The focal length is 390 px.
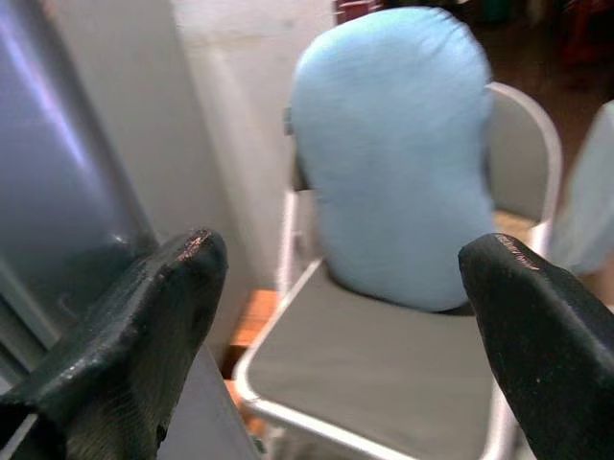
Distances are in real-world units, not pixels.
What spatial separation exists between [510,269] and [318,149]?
0.541 metres

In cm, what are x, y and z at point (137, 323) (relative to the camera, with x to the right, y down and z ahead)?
(-2.7, 1.5, 6.2)

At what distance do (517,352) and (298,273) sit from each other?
0.718 meters

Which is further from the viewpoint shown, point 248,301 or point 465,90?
point 248,301

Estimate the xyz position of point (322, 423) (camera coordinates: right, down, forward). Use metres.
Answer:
(0.020, 0.266, 0.527)

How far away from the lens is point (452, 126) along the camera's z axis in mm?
490

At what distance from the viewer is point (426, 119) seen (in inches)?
19.38

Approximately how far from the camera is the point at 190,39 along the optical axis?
80.3 centimetres

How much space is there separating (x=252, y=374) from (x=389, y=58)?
19.57 inches

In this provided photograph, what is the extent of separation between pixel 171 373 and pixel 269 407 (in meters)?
0.534

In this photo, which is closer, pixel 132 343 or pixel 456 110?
pixel 132 343

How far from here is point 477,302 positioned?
94mm

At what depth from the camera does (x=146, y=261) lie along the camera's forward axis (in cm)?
7.7

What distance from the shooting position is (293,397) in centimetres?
56.4

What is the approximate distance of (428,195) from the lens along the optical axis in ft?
1.732

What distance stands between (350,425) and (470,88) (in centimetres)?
46.1

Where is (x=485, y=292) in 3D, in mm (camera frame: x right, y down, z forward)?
(41, 15, 89)

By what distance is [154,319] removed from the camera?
6.6 cm

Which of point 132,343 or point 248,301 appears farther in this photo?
point 248,301

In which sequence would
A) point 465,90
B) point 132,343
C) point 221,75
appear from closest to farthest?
1. point 132,343
2. point 465,90
3. point 221,75

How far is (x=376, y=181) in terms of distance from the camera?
21.90 inches

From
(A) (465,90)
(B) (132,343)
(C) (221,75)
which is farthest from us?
(C) (221,75)
